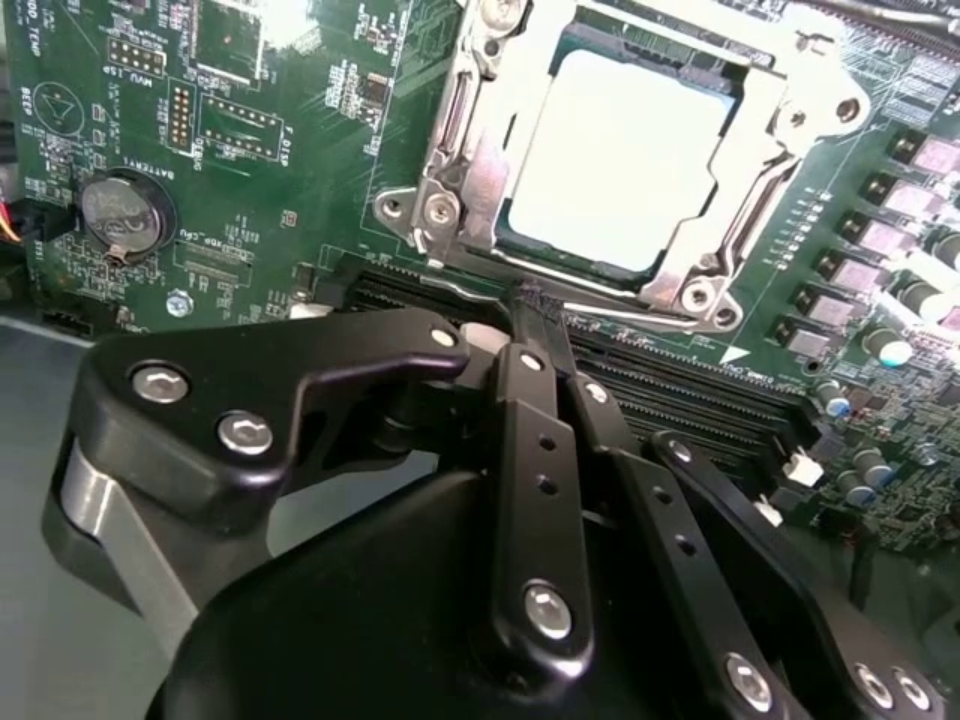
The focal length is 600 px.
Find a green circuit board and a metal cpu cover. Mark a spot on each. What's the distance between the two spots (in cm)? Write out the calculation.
Green circuit board: at (272, 113), depth ≈ 14.2 cm
Metal cpu cover: at (657, 176), depth ≈ 13.7 cm
Difference across the image ≈ 9.3 cm
Depth difference = 14.2 - 13.7 = 0.5 cm
Total distance = √(difference across the image² + depth difference²) = √(9.3² + 0.5²) = 9.3 cm
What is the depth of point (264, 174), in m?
0.15
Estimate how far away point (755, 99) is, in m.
0.13
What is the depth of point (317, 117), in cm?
14.2
